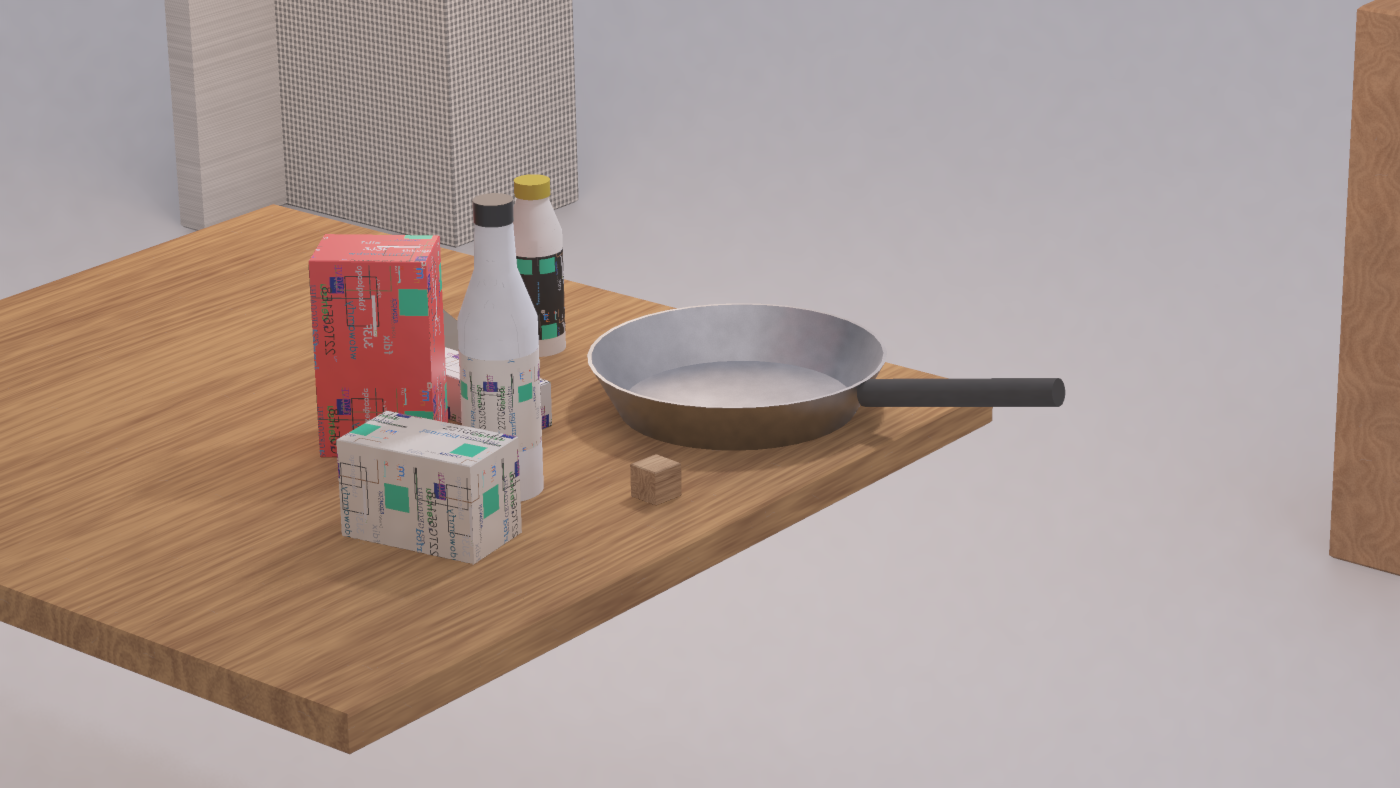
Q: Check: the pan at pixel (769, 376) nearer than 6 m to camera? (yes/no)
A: yes
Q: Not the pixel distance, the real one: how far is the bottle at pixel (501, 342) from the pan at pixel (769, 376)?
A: 0.34 m
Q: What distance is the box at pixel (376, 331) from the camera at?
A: 2.72 m
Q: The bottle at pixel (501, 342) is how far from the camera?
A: 2.62 m
